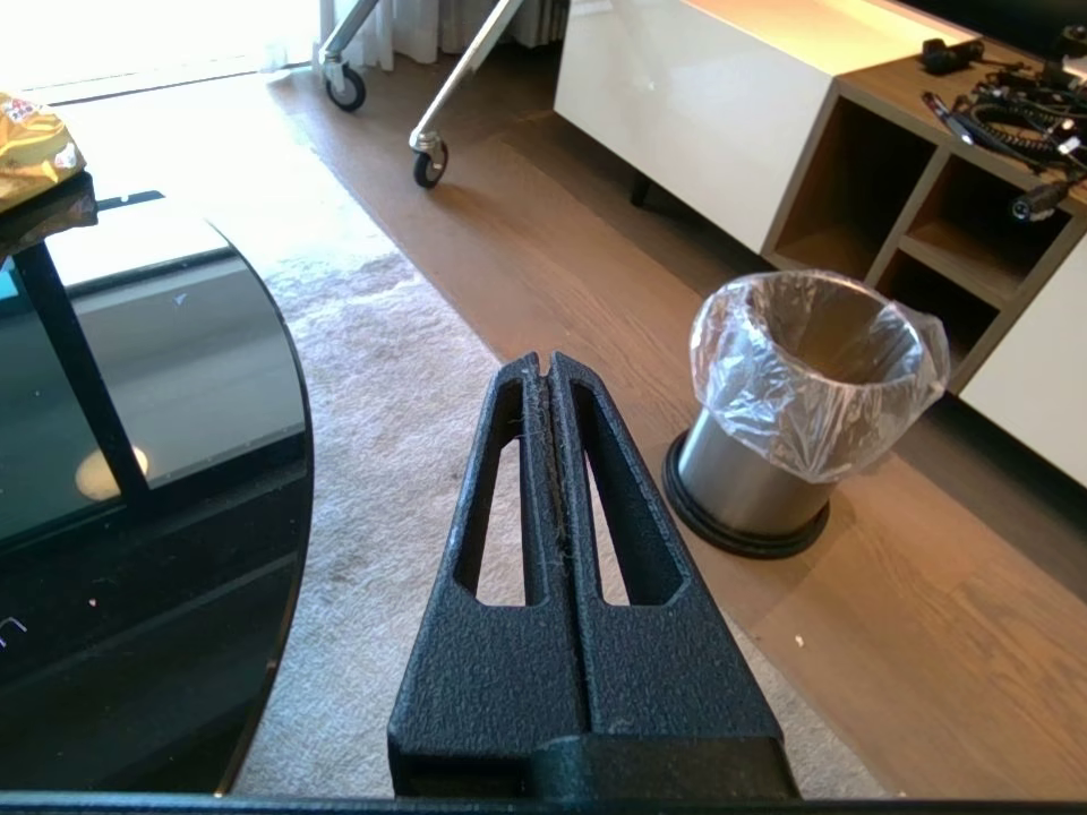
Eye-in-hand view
Considering only width, is the trash bin at (x=784, y=394) too wide to pass between fingers opened to 10 cm? Return a boolean.
=> True
To be horizontally centred in the wrist-camera photo, does the trash bin at (x=784, y=394) need to move right or left?
=> Left.
